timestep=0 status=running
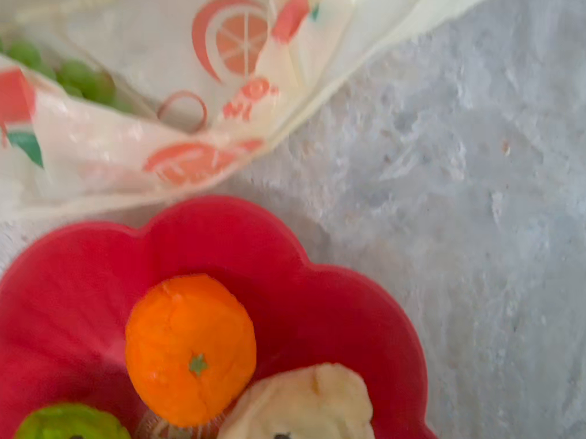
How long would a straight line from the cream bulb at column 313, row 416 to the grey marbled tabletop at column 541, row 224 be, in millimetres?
It's about 225 mm.
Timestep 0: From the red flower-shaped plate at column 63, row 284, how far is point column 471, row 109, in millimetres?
That's roughly 295 mm.
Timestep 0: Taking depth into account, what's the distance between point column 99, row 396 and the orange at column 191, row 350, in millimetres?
78 mm
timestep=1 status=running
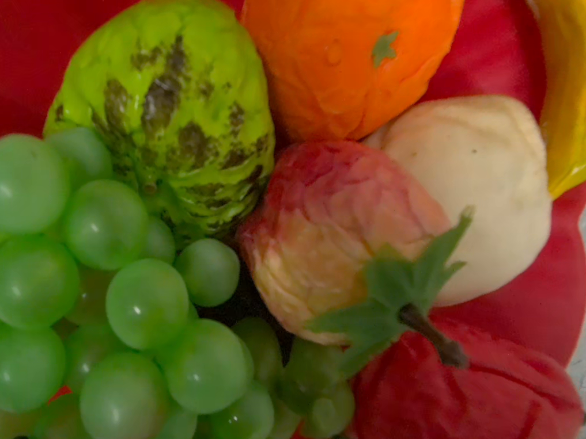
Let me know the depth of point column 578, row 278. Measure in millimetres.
190 mm from the camera.
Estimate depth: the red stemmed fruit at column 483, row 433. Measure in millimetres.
I'd estimate 132 mm.
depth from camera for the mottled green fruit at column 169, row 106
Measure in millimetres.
Its depth is about 85 mm.
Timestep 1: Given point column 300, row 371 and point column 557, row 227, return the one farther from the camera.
Point column 557, row 227, I'd say.
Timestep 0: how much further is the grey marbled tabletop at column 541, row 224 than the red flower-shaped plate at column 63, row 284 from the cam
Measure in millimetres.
Roughly 153 mm.
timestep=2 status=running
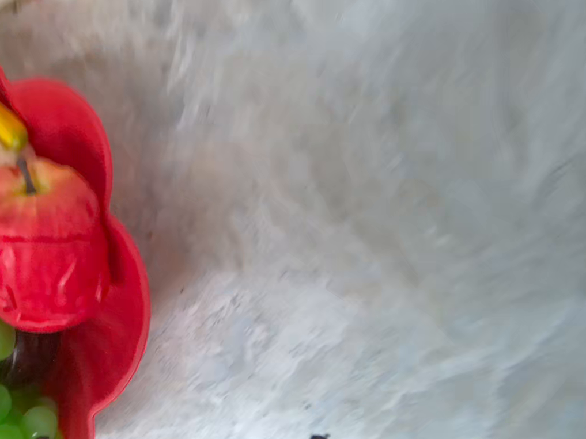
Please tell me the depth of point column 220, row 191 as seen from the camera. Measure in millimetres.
Its depth is about 207 mm.
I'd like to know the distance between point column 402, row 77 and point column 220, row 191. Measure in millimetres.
Close to 100 mm.
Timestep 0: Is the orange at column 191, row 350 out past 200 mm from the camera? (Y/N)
N
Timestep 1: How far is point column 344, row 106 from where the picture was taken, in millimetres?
The depth is 127 mm.
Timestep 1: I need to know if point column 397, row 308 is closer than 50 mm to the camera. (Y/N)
N
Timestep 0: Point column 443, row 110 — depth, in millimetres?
Close to 315 mm.
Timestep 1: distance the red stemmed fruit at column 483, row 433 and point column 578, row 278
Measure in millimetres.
roughly 87 mm
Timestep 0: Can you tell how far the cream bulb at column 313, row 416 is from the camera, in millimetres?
I'd estimate 173 mm.
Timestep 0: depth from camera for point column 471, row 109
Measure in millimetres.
It's roughly 322 mm from the lens.
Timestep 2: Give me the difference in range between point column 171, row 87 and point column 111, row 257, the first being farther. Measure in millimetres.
My estimate is 51 mm.
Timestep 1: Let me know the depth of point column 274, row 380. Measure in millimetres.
117 mm, roughly.
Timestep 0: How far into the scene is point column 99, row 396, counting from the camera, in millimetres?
Roughly 195 mm.
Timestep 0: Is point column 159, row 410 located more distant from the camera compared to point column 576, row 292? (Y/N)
N
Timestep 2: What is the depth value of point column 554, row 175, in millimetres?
It's roughly 201 mm from the lens.
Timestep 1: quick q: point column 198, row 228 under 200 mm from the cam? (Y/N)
Y
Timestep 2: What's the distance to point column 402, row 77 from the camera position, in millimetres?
Depth: 206 mm.
